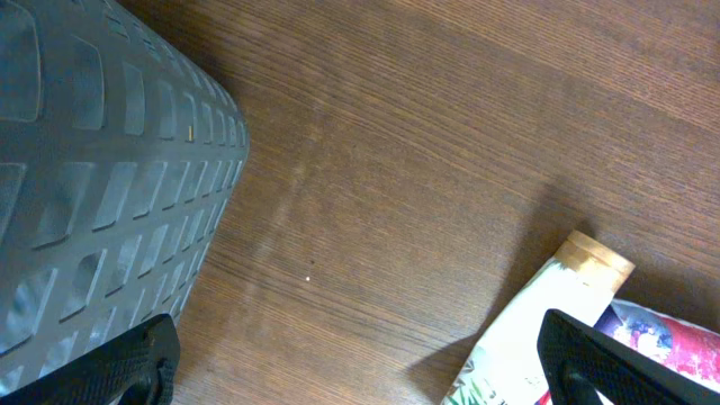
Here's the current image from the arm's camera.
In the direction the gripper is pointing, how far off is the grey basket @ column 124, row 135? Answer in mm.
50 millimeters
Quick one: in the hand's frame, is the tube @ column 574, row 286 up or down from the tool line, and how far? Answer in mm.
down 101 millimeters
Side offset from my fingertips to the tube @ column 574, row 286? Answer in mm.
right 158 millimeters
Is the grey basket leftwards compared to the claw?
yes
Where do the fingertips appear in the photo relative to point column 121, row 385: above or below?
above
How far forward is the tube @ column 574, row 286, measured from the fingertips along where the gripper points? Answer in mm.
143 millimeters
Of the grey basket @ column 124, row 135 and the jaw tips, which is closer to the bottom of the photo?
the jaw tips
